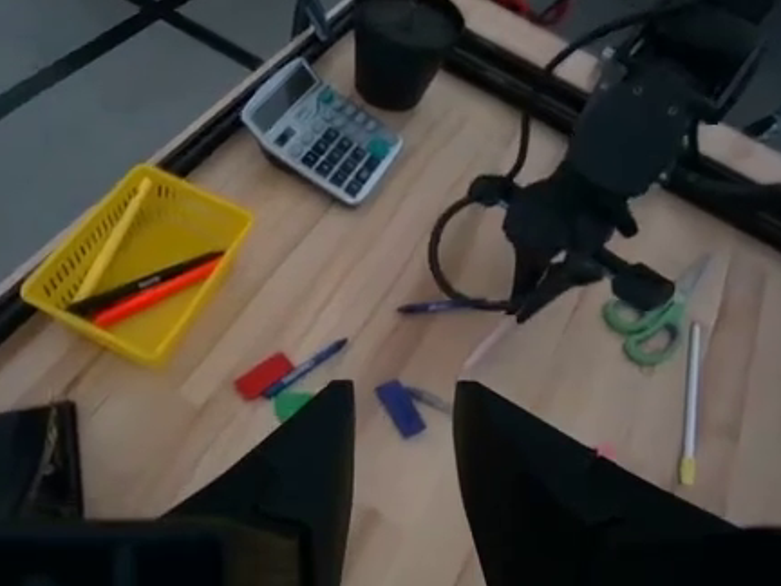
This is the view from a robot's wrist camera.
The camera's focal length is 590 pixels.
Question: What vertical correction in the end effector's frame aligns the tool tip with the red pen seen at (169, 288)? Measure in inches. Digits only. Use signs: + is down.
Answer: +3.6

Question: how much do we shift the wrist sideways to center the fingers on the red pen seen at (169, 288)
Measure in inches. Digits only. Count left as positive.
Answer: +6.7

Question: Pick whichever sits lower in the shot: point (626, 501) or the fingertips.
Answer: point (626, 501)

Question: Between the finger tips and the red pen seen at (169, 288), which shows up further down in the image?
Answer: the finger tips

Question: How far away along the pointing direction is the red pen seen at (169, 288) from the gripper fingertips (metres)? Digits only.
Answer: 0.367

